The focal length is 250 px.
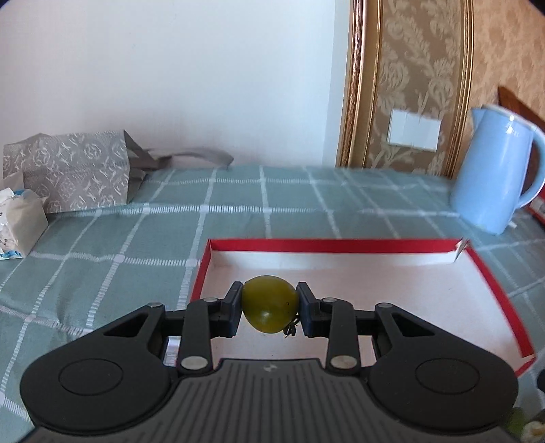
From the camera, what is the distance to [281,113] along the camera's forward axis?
1.968ft

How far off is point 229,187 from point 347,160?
0.32m

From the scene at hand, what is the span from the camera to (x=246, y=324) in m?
0.20

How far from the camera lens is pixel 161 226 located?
12.51 inches

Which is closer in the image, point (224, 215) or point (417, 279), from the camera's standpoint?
point (417, 279)

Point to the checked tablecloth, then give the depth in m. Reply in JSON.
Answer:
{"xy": [102, 245], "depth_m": 0.275}

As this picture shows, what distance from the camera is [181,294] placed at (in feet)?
0.75

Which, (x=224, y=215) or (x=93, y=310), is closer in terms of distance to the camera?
(x=93, y=310)

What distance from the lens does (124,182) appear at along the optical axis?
0.34 metres

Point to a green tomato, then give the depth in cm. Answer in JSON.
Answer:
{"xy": [268, 303], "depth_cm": 12.3}

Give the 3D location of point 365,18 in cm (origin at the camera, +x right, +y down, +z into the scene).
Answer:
(21.0, -45.7, 39.0)

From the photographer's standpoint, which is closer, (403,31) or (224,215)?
(224,215)

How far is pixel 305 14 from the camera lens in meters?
0.46

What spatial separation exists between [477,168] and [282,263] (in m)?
0.41

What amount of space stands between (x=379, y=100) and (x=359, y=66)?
0.10 m

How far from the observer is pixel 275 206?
1.226ft

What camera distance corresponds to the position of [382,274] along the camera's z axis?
0.26 metres

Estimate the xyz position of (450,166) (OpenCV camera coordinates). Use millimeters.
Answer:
(544, -183, 609)

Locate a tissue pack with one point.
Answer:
(17, 222)

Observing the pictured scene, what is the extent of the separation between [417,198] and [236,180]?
0.35 m
